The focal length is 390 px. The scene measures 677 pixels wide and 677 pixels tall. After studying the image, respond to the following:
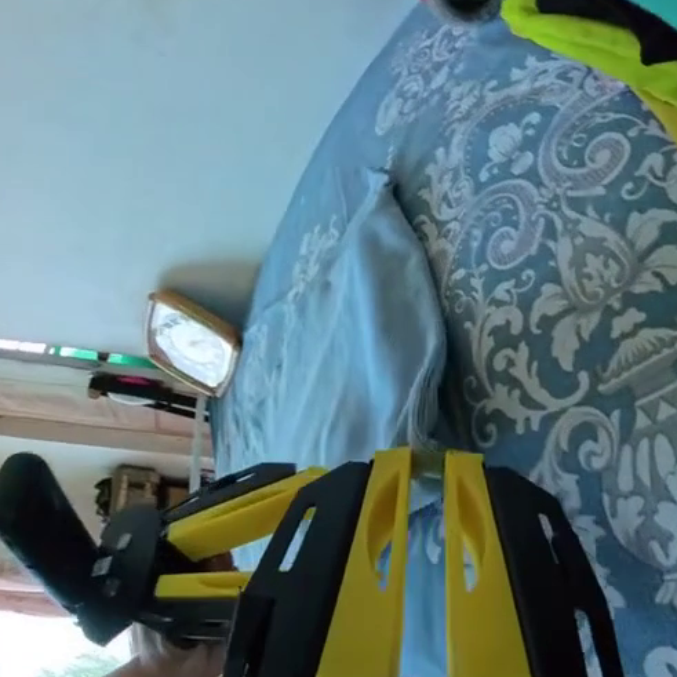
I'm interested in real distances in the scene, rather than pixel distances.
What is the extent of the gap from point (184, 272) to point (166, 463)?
2.085 m

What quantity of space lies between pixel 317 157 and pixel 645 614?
3.801ft

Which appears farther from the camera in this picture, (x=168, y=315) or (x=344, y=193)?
(x=168, y=315)

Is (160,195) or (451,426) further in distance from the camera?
(160,195)

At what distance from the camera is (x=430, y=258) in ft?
1.255

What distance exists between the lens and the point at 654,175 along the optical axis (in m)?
0.172

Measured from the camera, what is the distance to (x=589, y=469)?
0.157 meters

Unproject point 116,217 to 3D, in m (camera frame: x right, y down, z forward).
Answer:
(-0.768, -0.459, 1.269)

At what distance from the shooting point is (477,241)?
316mm

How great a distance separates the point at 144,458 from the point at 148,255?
2071 millimetres

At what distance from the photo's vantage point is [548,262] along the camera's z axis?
23.6 cm

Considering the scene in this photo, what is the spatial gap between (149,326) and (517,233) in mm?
1644

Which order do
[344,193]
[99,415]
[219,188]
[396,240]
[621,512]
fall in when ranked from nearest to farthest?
[621,512] < [396,240] < [344,193] < [219,188] < [99,415]

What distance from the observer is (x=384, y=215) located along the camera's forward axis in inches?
18.18

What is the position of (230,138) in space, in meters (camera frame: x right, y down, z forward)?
(-0.324, -0.591, 1.094)

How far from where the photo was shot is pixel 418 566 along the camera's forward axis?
24.5 centimetres

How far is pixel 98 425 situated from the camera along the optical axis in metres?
2.609

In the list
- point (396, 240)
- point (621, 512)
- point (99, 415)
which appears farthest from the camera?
point (99, 415)

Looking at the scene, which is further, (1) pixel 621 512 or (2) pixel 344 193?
(2) pixel 344 193

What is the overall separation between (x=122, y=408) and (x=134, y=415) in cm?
14.1

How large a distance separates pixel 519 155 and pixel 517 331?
166mm

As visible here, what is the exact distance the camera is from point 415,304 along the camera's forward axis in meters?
0.356

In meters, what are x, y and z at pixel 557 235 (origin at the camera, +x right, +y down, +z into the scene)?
(0.139, -0.077, 0.234)
